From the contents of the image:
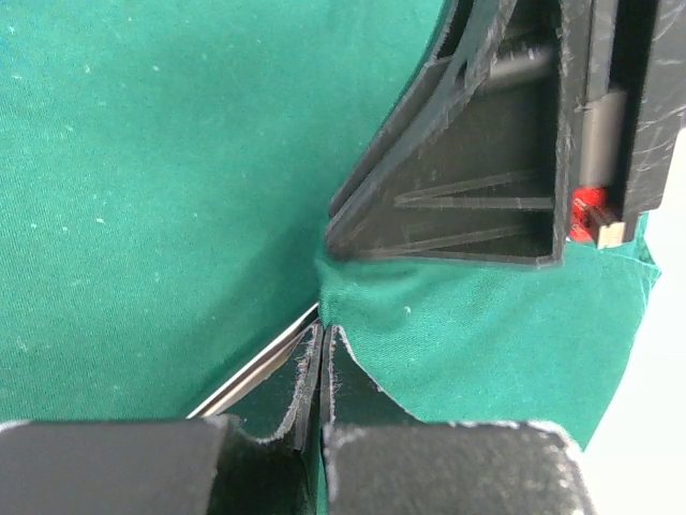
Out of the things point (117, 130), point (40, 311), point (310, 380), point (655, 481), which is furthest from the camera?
point (655, 481)

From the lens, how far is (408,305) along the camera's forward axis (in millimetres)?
176

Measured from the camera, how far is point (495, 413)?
0.200 m

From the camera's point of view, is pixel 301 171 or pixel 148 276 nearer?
pixel 148 276

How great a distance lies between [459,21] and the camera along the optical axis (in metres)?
0.127

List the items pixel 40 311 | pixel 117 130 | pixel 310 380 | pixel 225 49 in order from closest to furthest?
1. pixel 310 380
2. pixel 40 311
3. pixel 117 130
4. pixel 225 49

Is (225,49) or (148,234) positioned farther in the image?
(225,49)

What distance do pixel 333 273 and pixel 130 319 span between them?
3.31 inches

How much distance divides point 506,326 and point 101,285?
0.184m

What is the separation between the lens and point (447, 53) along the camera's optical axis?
5.21 inches

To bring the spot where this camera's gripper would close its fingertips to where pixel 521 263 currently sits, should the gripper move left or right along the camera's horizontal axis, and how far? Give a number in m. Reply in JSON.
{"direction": "right", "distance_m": 0.064}

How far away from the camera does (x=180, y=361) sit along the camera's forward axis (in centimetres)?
17.2

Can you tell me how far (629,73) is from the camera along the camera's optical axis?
99 millimetres

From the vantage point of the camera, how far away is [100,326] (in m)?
0.160

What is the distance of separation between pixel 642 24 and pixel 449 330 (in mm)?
128

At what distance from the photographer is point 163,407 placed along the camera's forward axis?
0.546 ft

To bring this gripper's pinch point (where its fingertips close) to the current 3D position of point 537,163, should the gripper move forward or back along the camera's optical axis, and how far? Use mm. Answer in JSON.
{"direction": "back", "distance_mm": 25}

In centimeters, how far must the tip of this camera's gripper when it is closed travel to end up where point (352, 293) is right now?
1.8

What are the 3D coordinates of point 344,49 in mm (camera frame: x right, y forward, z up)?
(-3, 234, 119)

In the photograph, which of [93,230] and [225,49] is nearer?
[93,230]

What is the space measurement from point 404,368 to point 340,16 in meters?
0.196

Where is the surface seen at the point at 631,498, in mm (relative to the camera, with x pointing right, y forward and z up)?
(213, 313, -179)

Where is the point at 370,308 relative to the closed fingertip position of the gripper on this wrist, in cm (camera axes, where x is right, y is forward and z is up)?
(1.6, 1.5, 0.6)

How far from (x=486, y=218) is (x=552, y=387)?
129 millimetres

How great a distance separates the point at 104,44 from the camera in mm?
175

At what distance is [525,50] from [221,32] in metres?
0.159

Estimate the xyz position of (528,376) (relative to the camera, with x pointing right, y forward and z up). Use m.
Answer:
(0.091, 0.212, -0.059)
